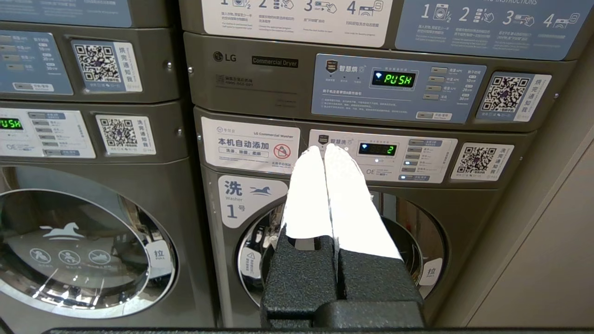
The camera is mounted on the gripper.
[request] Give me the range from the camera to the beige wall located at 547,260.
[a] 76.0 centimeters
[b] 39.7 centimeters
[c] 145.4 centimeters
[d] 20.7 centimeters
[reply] [a]
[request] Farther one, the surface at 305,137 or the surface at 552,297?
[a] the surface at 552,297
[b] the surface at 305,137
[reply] [a]
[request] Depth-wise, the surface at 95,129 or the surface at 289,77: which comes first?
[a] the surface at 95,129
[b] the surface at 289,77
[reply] [b]
